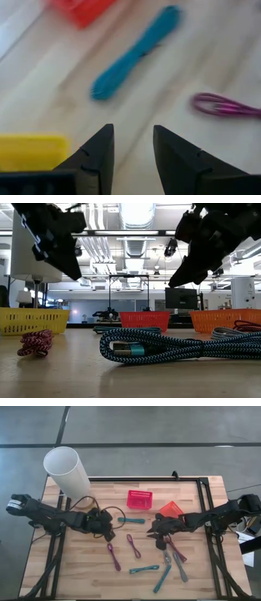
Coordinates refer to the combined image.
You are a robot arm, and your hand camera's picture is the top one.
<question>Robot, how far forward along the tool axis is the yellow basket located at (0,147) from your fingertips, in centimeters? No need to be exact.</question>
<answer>Around 6 centimeters to go.</answer>
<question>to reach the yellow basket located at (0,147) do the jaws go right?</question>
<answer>no</answer>
